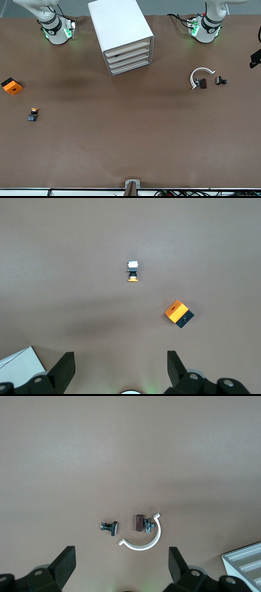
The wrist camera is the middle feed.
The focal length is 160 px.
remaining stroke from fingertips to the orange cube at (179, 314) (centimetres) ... 40.4
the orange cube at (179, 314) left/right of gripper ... right
